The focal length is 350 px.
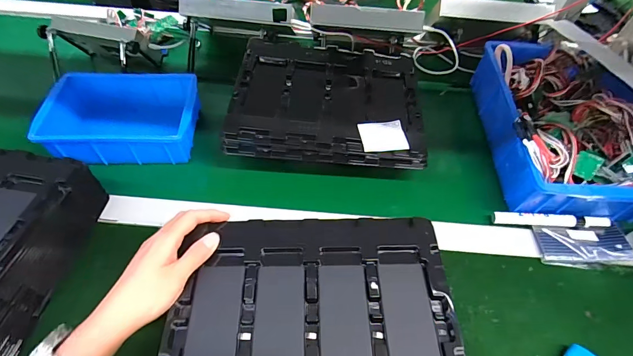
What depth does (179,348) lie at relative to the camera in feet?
1.031

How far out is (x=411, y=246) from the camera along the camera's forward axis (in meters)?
0.373

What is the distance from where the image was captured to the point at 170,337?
318 millimetres

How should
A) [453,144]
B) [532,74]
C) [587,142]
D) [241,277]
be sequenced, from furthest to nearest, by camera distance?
[453,144], [532,74], [587,142], [241,277]

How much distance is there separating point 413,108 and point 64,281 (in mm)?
501

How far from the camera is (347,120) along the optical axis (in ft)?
1.580

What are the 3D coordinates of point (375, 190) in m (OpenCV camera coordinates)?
(0.104, 0.021, 0.611)

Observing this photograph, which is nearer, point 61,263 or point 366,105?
point 61,263

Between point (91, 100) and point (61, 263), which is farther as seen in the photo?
point (91, 100)

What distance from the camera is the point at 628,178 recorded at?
1.342 feet

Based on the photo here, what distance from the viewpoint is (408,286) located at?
0.351m

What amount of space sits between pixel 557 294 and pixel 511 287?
5.2 centimetres

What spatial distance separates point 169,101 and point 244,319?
14.87 inches

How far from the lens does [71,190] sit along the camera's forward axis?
0.401 m

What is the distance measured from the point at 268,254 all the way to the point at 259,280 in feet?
0.091

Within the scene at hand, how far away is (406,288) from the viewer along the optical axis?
0.350 metres

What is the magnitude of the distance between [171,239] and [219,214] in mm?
60

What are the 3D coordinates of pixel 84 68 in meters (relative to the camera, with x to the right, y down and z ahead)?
(-0.436, -0.206, 0.650)

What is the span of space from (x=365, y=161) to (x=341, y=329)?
0.718 ft

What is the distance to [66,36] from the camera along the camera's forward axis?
1.870ft

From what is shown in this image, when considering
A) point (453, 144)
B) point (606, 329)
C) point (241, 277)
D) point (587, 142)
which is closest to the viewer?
point (241, 277)

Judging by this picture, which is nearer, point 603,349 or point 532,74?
point 603,349

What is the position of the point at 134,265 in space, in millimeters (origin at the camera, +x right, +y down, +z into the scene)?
(-174, 84, 331)
